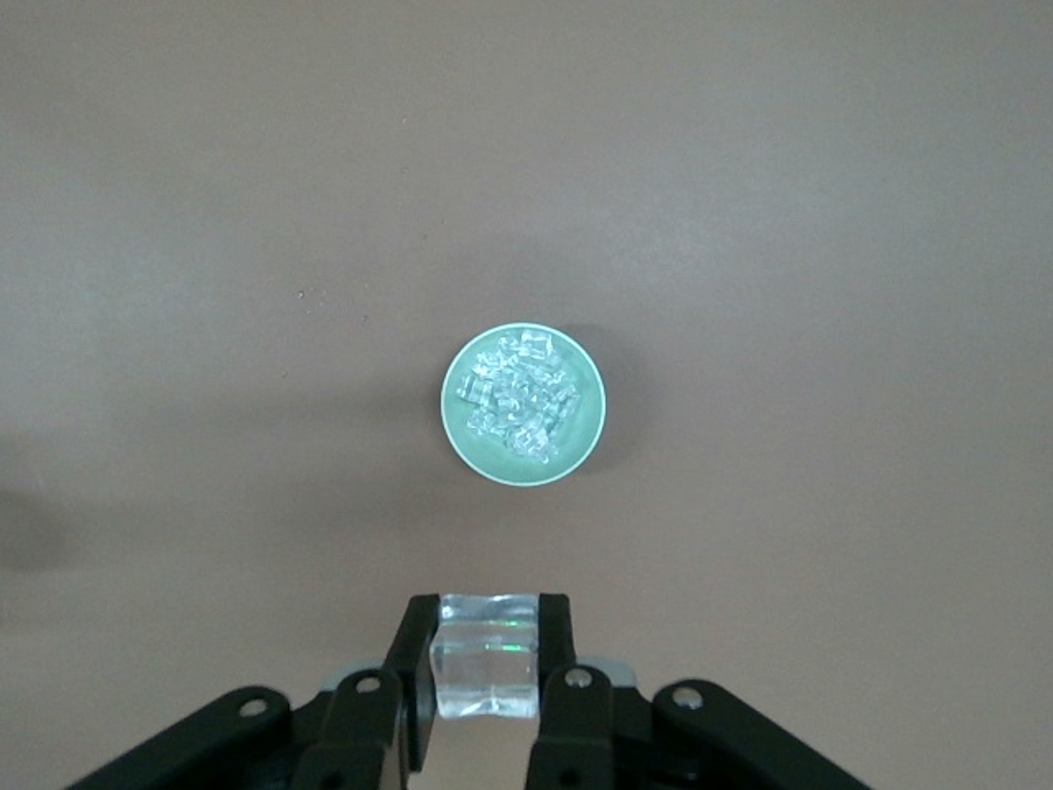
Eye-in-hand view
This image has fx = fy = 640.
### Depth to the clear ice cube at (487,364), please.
540 mm

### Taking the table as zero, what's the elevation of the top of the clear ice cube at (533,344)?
35 mm

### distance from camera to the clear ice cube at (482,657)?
135 mm

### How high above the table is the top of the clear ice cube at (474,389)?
33 mm

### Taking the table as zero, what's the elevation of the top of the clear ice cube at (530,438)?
30 mm

